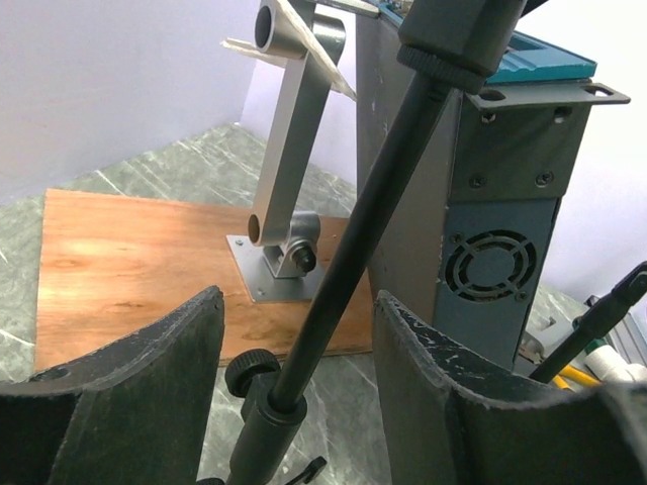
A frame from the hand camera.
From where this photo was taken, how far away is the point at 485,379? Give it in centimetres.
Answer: 7.6 cm
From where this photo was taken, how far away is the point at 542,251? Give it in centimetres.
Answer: 17.6 cm
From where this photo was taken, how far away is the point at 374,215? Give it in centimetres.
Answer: 12.8 cm
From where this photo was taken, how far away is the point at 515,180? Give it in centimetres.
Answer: 15.7 cm
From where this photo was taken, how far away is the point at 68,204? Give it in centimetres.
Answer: 41.8 cm
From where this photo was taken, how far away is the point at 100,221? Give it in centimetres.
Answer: 41.6 cm
